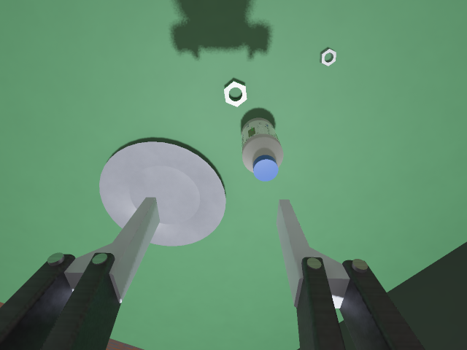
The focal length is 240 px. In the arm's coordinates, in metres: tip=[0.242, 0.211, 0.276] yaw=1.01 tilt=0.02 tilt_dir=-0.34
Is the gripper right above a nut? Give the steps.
Nut: pixel (231, 100)
Spot straight below the gripper: (231, 97)
Offset right in the picture: about 0.001 m
Offset up in the picture: about -0.001 m
Picture right, in the arm's axes = (cos(yaw), sin(yaw)) = (cos(1.01), sin(1.01)) = (0.532, 0.847)
Picture up, in the arm's axes = (-sin(yaw), cos(yaw)) = (-0.847, 0.532)
Move = offset right * picture right + offset up * picture up = 0.001 * (0.532, 0.847) + (-0.001) * (-0.847, 0.532) = (0.001, 0.000) m
Goal = tip + move = (0.242, 0.211) + (0.001, 0.000) = (0.243, 0.211) m
Length of the move = sqrt(0.001^2 + 0.000^2) = 0.001 m
Lined up (within 0.02 m)? 0.001 < 0.02, so yes
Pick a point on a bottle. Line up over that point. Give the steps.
Bottle: pixel (261, 149)
Spot straight below the gripper: (231, 97)
Offset right in the picture: about 0.040 m
Offset up in the picture: about -0.042 m
Picture right, in the arm's axes = (cos(yaw), sin(yaw)) = (cos(1.01), sin(1.01)) = (0.532, 0.847)
Picture up, in the arm's axes = (-sin(yaw), cos(yaw)) = (-0.847, 0.532)
Move = offset right * picture right + offset up * picture up = 0.040 * (0.532, 0.847) + (-0.042) * (-0.847, 0.532) = (0.057, 0.012) m
Goal = tip + move = (0.242, 0.211) + (0.057, 0.012) = (0.299, 0.223) m
Length of the move = sqrt(0.057^2 + 0.012^2) = 0.058 m
Lined up before the move (within 0.02 m)? 0.058 >= 0.02, so no
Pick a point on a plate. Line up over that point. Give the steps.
Plate: pixel (173, 187)
Spot straight below the gripper: (231, 97)
Offset right in the picture: about -0.111 m
Offset up in the picture: about -0.164 m
Picture right, in the arm's axes = (cos(yaw), sin(yaw)) = (cos(1.01), sin(1.01)) = (0.532, 0.847)
Picture up, in the arm's axes = (-sin(yaw), cos(yaw)) = (-0.847, 0.532)
Move = offset right * picture right + offset up * picture up = -0.111 * (0.532, 0.847) + (-0.164) * (-0.847, 0.532) = (0.080, -0.181) m
Goal = tip + move = (0.242, 0.211) + (0.080, -0.181) = (0.322, 0.030) m
Length of the move = sqrt(0.080^2 + (-0.181)^2) = 0.198 m
Lined up before the move (within 0.02 m)? 0.198 >= 0.02, so no
